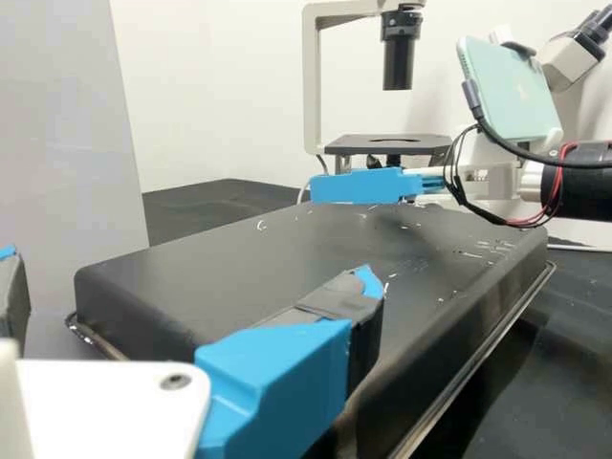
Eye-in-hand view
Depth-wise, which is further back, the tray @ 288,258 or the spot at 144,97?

The spot at 144,97

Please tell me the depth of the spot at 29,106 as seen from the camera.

29.0 centimeters

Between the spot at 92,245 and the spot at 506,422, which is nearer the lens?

The spot at 506,422

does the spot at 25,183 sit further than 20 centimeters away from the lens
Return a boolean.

True

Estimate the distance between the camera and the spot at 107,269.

29.6 centimeters

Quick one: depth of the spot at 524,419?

28.0 centimeters

